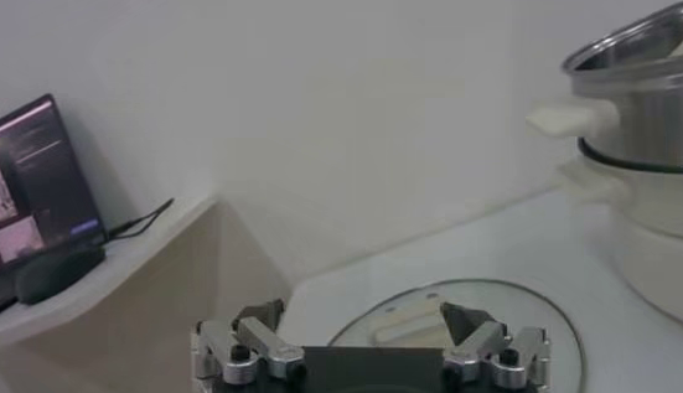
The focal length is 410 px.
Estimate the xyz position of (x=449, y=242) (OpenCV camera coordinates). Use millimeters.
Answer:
(164, 70, 616)

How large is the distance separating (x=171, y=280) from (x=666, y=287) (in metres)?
0.724

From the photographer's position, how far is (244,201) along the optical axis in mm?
696

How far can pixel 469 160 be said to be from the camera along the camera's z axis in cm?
63.2

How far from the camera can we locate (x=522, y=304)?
0.425 m

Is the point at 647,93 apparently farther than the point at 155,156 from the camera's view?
No

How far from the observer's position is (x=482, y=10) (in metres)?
0.565

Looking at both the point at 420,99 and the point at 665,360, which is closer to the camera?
the point at 665,360

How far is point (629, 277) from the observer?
0.362 m

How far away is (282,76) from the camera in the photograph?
0.627m

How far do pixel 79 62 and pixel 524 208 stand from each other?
0.732m

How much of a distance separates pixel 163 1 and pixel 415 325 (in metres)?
0.580

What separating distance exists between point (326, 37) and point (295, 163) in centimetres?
19.6

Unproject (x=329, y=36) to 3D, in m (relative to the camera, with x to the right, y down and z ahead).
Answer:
(-0.018, -0.232, 0.601)

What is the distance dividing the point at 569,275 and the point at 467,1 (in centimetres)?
38.4

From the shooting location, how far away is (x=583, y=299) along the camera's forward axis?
396 mm

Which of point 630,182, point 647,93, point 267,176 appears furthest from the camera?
point 267,176

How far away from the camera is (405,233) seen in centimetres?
67.9

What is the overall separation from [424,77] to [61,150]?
0.588 metres

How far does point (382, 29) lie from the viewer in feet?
1.935

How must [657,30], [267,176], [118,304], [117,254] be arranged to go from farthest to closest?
1. [118,304]
2. [267,176]
3. [117,254]
4. [657,30]

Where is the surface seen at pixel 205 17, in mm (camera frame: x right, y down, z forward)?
(-203, -265, 614)
